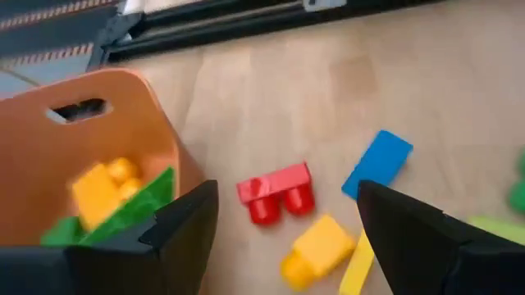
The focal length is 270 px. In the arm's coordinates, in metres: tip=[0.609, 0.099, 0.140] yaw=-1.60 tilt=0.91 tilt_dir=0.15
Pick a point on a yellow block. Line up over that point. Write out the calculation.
Yellow block: pixel (318, 247)
Where the gripper would land: (308, 245)
Offset right in the image ~ 0.007 m
Offset up in the image ~ -0.001 m
Image right, in the arm's axes = (cos(yaw), sin(yaw)) = (cos(-1.60), sin(-1.60)) = (-0.029, -1.000)
Image up, in the arm's axes = (-sin(yaw), cos(yaw)) = (1.000, -0.029)
Move = offset right * image right + offset up * image up = 0.007 * (-0.029, -1.000) + (-0.001) * (1.000, -0.029) = (-0.001, -0.007) m
Goal = tip + move = (0.609, 0.099) + (-0.001, -0.007) = (0.608, 0.092) m
Length of the move = sqrt((-0.001)**2 + (-0.007)**2) = 0.007 m
Lined up before moving (within 0.02 m)? 0.007 < 0.02, so yes
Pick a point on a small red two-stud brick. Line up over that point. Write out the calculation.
Small red two-stud brick: pixel (276, 190)
Where the gripper would land: (308, 245)
Offset right in the image ~ -0.022 m
Offset up in the image ~ 0.044 m
Image right, in the arm's axes = (cos(yaw), sin(yaw)) = (cos(-1.60), sin(-1.60)) = (-0.029, -1.000)
Image up, in the arm's axes = (-sin(yaw), cos(yaw)) = (1.000, -0.029)
Move = offset right * image right + offset up * image up = -0.022 * (-0.029, -1.000) + 0.044 * (1.000, -0.029) = (0.045, 0.021) m
Goal = tip + move = (0.609, 0.099) + (0.045, 0.021) = (0.654, 0.120) m
Length of the move = sqrt(0.045**2 + 0.021**2) = 0.050 m
Lined up before moving (within 0.02 m)? 0.050 >= 0.02, so no
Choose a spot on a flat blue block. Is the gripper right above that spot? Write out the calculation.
Flat blue block: pixel (377, 162)
Where the gripper would land: (308, 245)
Offset right in the image ~ 0.062 m
Offset up in the image ~ 0.066 m
Image right, in the arm's axes = (cos(yaw), sin(yaw)) = (cos(-1.60), sin(-1.60)) = (-0.029, -1.000)
Image up, in the arm's axes = (-sin(yaw), cos(yaw)) = (1.000, -0.029)
Move = offset right * image right + offset up * image up = 0.062 * (-0.029, -1.000) + 0.066 * (1.000, -0.029) = (0.064, -0.064) m
Goal = tip + move = (0.609, 0.099) + (0.064, -0.064) = (0.673, 0.035) m
Length of the move = sqrt(0.064**2 + (-0.064)**2) = 0.091 m
Lined up (within 0.02 m)? 0.091 >= 0.02, so no
